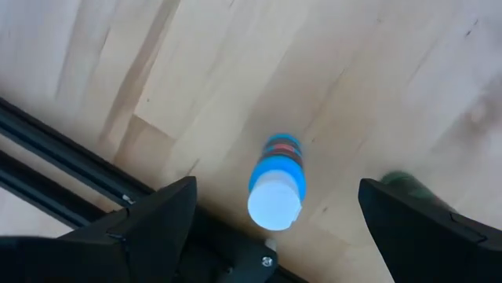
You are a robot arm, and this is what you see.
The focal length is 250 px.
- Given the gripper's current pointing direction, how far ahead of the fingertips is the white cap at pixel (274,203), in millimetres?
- 15 mm
